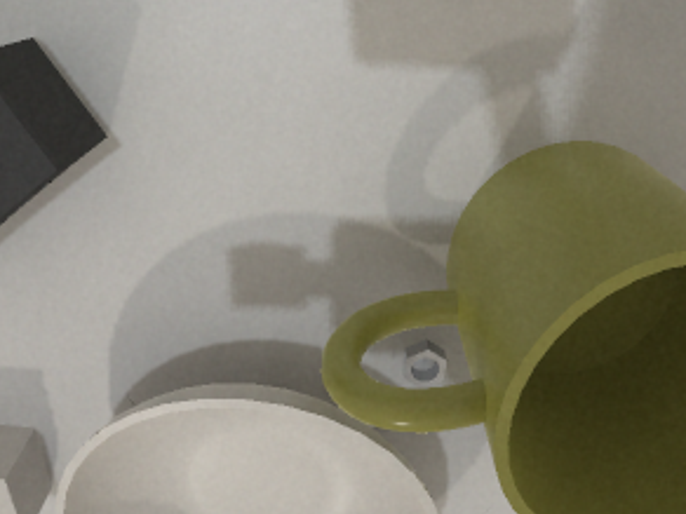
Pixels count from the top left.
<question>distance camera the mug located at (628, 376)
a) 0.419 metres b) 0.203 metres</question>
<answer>b)</answer>
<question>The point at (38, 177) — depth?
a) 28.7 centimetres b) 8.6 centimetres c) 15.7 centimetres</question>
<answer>c)</answer>
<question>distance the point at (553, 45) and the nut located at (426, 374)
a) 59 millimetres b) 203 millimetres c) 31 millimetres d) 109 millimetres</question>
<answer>d)</answer>
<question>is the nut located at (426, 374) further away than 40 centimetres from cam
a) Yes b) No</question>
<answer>b)</answer>
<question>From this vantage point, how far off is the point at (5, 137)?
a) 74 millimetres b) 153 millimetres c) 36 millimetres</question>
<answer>b)</answer>
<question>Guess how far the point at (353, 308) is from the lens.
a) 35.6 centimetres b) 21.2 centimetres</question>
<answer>b)</answer>
